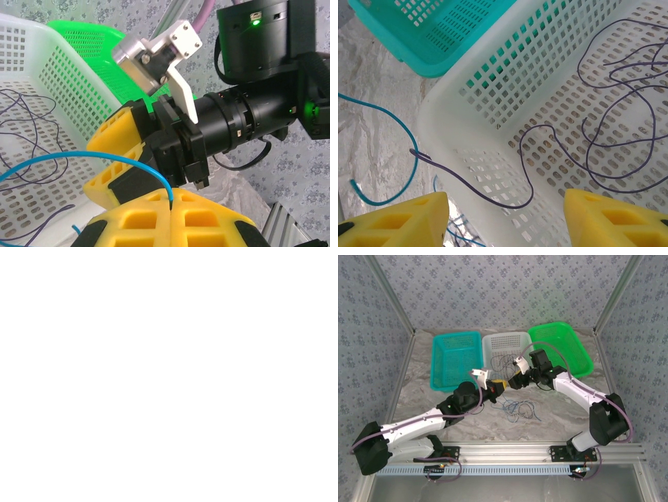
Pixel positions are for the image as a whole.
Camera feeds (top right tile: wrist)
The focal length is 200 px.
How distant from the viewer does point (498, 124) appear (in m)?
0.240

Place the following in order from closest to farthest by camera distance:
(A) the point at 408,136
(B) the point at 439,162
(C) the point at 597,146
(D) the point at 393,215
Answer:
1. (D) the point at 393,215
2. (B) the point at 439,162
3. (C) the point at 597,146
4. (A) the point at 408,136

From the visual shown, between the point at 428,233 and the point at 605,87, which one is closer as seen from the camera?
the point at 428,233

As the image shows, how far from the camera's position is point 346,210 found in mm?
292

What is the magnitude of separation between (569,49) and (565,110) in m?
0.077

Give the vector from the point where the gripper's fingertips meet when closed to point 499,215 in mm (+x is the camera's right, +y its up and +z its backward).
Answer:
(-4, -22, -33)

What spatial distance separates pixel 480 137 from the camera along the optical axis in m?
0.214

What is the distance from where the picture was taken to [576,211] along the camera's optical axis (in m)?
0.079

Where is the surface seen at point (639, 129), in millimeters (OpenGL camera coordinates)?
(141, -6, -208)

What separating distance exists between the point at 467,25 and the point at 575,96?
8.91 inches

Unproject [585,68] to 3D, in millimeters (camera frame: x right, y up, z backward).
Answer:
(101, 69, -249)

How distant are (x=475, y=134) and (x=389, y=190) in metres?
0.174

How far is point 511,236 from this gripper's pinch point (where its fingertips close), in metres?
0.042

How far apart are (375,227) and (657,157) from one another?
232mm

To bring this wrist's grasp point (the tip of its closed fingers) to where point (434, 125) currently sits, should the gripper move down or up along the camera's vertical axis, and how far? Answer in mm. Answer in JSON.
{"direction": "up", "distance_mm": 34}

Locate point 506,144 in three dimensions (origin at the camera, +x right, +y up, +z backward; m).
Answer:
(0.004, -0.026, -0.247)

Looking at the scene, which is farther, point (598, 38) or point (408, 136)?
point (408, 136)

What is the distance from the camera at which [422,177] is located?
27.3 cm

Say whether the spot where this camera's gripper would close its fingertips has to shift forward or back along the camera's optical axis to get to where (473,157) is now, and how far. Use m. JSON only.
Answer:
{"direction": "forward", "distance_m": 0.077}

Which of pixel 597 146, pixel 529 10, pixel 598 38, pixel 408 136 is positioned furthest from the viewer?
pixel 408 136

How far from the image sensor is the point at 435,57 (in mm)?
317

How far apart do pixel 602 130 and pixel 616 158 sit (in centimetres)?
3.2

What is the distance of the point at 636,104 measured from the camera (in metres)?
0.217

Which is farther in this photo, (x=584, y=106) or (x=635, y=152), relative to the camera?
(x=584, y=106)

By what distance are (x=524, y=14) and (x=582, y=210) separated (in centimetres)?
17.4

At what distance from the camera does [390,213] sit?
7.1cm

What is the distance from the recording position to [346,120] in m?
0.360
